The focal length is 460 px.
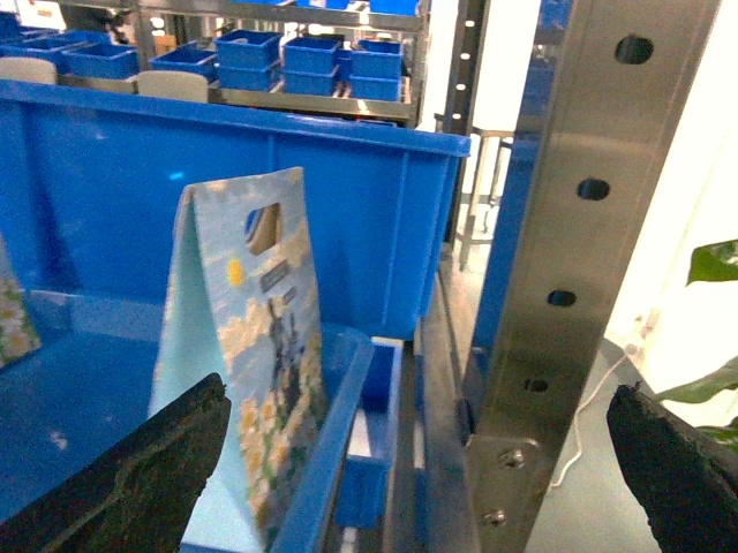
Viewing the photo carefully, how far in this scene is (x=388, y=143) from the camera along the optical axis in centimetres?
32.7

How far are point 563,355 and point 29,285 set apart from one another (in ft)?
1.39

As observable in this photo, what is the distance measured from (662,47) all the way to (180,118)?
296mm

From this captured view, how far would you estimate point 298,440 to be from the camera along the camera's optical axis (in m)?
0.24

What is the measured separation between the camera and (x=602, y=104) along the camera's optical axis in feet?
0.54

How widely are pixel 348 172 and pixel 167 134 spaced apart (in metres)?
0.14

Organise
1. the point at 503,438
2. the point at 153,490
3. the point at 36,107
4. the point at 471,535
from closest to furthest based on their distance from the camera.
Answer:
1. the point at 153,490
2. the point at 471,535
3. the point at 503,438
4. the point at 36,107

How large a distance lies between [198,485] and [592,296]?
6.74 inches

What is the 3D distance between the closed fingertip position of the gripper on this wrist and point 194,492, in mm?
49

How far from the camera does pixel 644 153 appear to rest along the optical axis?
171mm

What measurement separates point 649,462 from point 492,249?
156 mm

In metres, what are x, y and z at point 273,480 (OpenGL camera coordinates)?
(-0.048, -0.089, -0.210)

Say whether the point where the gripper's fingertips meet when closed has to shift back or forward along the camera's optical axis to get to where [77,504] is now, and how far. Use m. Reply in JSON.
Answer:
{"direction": "back", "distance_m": 0.037}

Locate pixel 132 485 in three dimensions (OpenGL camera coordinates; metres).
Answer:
(-0.037, -0.030, -0.069)

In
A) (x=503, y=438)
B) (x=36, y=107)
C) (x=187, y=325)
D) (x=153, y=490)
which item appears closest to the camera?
(x=153, y=490)

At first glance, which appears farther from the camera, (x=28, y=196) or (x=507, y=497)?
(x=28, y=196)

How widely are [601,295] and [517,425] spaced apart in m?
0.08

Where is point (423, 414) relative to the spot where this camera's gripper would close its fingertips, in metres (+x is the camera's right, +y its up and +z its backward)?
(0.018, -0.055, -0.181)

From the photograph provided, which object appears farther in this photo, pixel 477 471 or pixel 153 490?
pixel 477 471

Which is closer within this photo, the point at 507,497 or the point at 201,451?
the point at 201,451

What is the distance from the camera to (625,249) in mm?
188

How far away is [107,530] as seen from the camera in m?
0.07

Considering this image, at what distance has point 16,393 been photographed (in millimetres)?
303

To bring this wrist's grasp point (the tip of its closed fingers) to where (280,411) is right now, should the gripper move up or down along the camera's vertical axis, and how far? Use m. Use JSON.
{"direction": "down", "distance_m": 0.038}

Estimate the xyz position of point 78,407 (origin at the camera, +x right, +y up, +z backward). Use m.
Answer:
(-0.196, -0.078, -0.299)

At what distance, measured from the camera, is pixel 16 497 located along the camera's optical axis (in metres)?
0.23

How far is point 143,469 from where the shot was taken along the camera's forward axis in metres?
0.07
